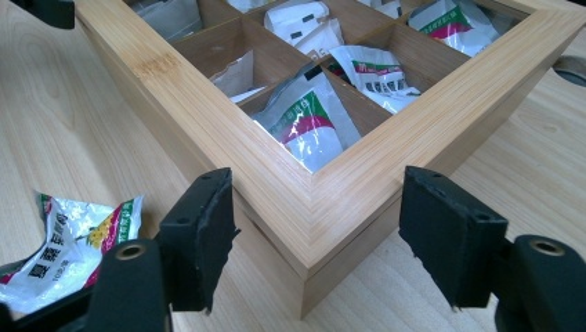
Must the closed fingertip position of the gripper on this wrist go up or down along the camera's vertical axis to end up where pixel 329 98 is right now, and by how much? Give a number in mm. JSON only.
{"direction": "up", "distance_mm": 41}

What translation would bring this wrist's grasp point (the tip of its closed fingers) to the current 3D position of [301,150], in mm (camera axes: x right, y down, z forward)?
(-4, -14, 38)

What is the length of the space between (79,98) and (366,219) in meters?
0.277

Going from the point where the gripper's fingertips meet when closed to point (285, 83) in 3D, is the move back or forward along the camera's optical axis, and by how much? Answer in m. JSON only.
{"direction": "forward", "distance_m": 0.039}

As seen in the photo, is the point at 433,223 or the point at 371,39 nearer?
the point at 433,223

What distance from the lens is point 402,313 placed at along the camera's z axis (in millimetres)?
159

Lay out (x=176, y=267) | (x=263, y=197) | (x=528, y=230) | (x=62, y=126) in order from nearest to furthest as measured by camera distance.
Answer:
1. (x=176, y=267)
2. (x=263, y=197)
3. (x=528, y=230)
4. (x=62, y=126)

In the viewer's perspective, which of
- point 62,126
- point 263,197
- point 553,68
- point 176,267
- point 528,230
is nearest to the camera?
point 176,267

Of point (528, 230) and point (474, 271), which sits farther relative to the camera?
point (528, 230)

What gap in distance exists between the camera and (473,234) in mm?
66

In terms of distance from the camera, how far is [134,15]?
0.556ft

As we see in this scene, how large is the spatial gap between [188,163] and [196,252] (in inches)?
4.25

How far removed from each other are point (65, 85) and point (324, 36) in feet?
0.770

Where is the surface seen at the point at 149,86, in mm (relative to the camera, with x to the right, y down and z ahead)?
(-60, -33, 126)

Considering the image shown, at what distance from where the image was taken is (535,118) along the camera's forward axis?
0.244 m

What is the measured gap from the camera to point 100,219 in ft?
0.598

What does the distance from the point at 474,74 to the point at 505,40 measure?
0.046 meters

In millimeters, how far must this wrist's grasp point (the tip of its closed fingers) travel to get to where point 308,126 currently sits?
50

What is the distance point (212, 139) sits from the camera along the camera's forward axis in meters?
0.103

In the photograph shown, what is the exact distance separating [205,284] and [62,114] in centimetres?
25.6

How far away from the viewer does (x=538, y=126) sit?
0.239 metres

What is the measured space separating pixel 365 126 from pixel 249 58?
0.316 feet

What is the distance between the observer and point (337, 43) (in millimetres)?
217

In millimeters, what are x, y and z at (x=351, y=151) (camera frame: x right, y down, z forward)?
(20, -5, 103)

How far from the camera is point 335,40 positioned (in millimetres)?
215

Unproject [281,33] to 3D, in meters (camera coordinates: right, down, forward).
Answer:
(-0.007, -0.087, 0.198)

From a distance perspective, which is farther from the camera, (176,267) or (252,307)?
(252,307)
